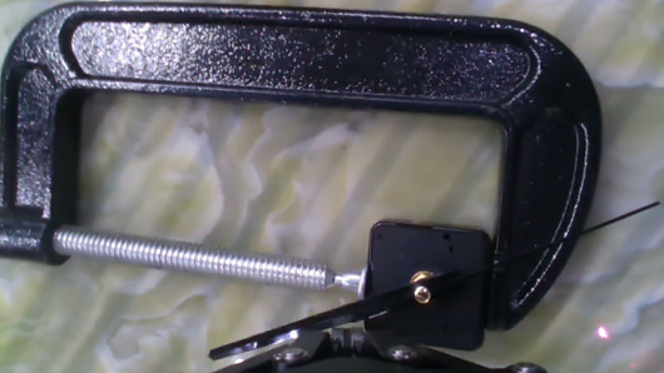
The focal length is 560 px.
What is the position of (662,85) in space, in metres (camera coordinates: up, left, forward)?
(0.044, -0.145, 0.243)

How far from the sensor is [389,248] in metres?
0.251

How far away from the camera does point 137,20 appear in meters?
0.274

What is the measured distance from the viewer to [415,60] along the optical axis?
0.250 metres

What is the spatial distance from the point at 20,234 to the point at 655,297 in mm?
302

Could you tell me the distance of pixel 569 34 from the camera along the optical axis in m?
0.249

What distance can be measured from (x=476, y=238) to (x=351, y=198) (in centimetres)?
6.5

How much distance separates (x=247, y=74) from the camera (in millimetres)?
266

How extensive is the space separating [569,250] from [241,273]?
0.150m

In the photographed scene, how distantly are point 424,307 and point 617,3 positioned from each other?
0.520 feet

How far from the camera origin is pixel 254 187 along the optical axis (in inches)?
11.29

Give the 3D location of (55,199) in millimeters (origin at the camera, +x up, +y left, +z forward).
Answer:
(-6, 137, 290)

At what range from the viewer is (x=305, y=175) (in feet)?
0.921

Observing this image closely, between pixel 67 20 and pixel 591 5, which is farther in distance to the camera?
pixel 67 20

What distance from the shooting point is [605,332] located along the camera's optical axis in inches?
10.15

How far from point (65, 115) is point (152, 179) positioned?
0.168ft

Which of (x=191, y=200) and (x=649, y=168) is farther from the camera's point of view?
(x=191, y=200)

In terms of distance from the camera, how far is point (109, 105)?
0.977ft

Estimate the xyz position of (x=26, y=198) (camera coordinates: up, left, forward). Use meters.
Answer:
(-0.006, 0.151, 0.289)

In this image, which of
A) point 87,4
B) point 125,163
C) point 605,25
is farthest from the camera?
point 125,163

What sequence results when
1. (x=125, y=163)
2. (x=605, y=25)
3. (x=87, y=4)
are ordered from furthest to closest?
(x=125, y=163), (x=87, y=4), (x=605, y=25)

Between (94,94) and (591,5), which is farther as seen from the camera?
(94,94)
